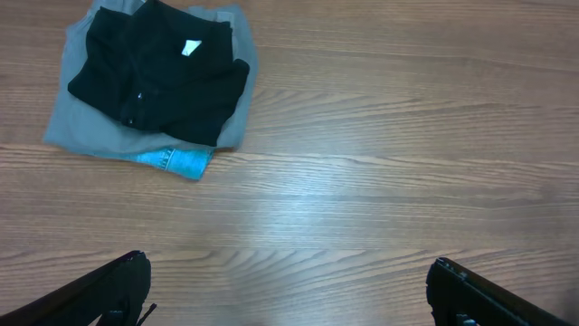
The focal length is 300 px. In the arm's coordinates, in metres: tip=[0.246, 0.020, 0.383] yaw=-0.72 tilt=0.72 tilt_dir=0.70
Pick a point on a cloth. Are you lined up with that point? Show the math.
Cloth: pixel (166, 91)
Where the gripper would land, going straight down: (256, 244)
Error right in the image ~ -0.132 m
Error up in the image ~ 0.202 m
Image right, in the arm's axes = (cos(yaw), sin(yaw)) = (cos(-0.72), sin(-0.72)) = (0.752, -0.659)
Image up, in the arm's axes = (-sin(yaw), cos(yaw)) = (0.659, 0.752)
Move = error right * image right + error up * image up = -0.132 * (0.752, -0.659) + 0.202 * (0.659, 0.752) = (0.034, 0.239) m
Goal = tip + move = (0.246, 0.020) + (0.034, 0.239) = (0.280, 0.259) m
Distance to move = sqrt(0.034**2 + 0.239**2) = 0.241 m
Lined up (within 0.02 m)? 0.241 >= 0.02, so no
